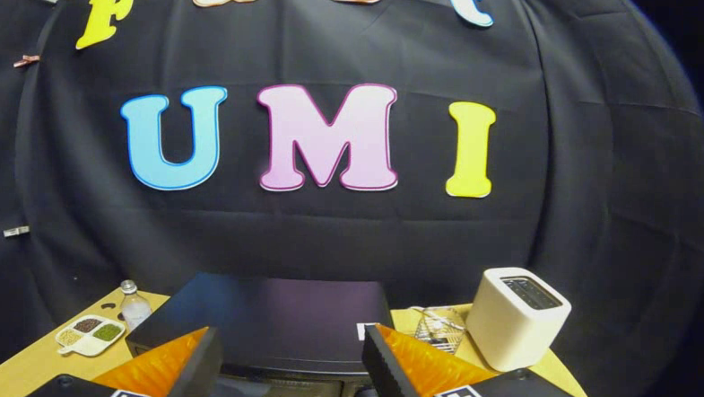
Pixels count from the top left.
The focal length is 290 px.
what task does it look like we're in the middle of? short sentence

It's not clear yet, but it looks like a kitchen-style tabletop task with nothing grasped so far.

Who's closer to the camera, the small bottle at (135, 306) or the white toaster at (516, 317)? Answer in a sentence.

Of the small bottle at (135, 306) and the white toaster at (516, 317), the camera is closer to the small bottle.

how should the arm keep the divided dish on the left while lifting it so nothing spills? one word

Level

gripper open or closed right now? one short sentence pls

The gripper is open, with a clear gap between its two fingers.

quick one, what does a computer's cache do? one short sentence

It keeps frequently used data close at hand so it can be accessed faster.

